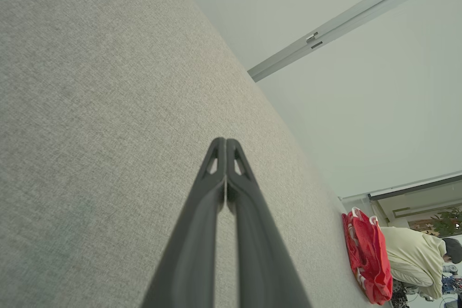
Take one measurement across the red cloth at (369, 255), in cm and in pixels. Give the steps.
Real size ≈ 8.3 cm
Edges: (349, 259), (386, 252)
Apparent size = sqrt((386 - 349)^2 + (259 - 252)^2) = 38 px
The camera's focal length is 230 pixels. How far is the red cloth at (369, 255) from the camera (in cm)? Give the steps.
Distance = focal length * real size / apparent size = 230 * 8.3 / 38 = 50.2 cm
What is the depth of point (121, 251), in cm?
15.1
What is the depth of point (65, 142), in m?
0.144
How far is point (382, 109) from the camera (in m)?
0.796
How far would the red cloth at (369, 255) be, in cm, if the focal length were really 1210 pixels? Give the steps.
Distance = focal length * real size / apparent size = 1210 * 8.3 / 38 = 264.3 cm
